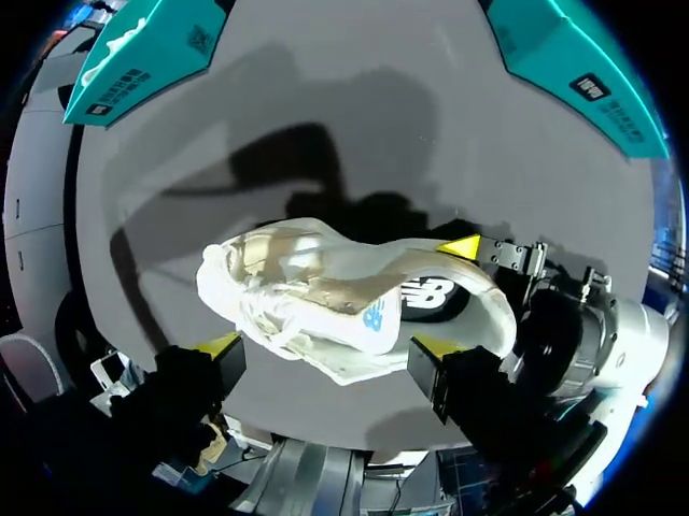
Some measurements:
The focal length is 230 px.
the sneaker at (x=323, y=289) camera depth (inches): 5.6
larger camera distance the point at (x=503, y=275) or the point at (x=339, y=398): point at (x=339, y=398)
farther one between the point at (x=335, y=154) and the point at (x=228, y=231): point at (x=228, y=231)
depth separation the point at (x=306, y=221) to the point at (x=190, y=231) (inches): 1.5
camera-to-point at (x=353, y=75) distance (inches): 7.3
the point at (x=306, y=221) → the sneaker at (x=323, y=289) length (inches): 3.8
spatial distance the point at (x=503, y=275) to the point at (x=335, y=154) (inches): 8.3
